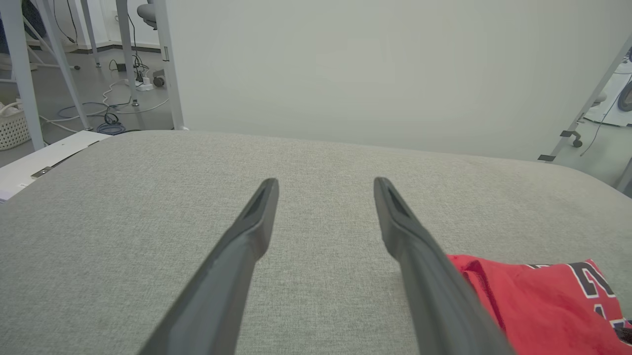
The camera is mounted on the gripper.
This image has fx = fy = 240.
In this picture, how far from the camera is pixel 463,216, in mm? 310
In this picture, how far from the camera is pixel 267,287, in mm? 204
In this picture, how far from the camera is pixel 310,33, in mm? 567
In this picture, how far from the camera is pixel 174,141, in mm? 402
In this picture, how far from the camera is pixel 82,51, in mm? 2251
